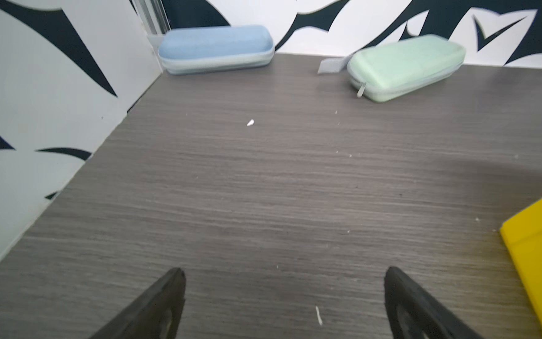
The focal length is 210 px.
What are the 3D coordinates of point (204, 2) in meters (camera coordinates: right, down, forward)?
(-0.120, -0.283, 0.372)

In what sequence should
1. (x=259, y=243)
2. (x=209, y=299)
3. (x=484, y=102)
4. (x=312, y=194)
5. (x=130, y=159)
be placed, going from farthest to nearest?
(x=484, y=102), (x=130, y=159), (x=312, y=194), (x=259, y=243), (x=209, y=299)

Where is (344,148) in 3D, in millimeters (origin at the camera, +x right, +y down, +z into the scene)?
(84, -23, 233)

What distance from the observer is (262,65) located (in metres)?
0.35

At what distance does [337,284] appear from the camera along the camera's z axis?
0.15 metres

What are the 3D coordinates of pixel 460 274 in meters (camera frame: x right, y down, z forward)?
(0.141, 0.073, 0.151)

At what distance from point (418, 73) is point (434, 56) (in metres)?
0.05

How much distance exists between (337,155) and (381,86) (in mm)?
122

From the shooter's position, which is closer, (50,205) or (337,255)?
(337,255)

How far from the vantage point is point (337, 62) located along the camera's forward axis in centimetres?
34.2

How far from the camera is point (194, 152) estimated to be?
0.23 meters

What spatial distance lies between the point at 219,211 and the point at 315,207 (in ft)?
0.28

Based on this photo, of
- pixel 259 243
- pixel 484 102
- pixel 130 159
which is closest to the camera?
pixel 259 243

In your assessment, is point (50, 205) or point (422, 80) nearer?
point (50, 205)

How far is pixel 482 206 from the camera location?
186mm

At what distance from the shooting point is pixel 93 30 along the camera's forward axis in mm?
289

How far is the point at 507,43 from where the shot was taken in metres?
0.36

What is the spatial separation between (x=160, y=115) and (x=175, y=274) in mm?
239

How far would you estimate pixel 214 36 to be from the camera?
12.71 inches

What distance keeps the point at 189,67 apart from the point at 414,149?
0.33 m

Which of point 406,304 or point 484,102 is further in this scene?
point 484,102

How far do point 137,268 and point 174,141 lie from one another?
0.13 meters

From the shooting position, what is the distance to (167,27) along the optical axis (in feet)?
1.31
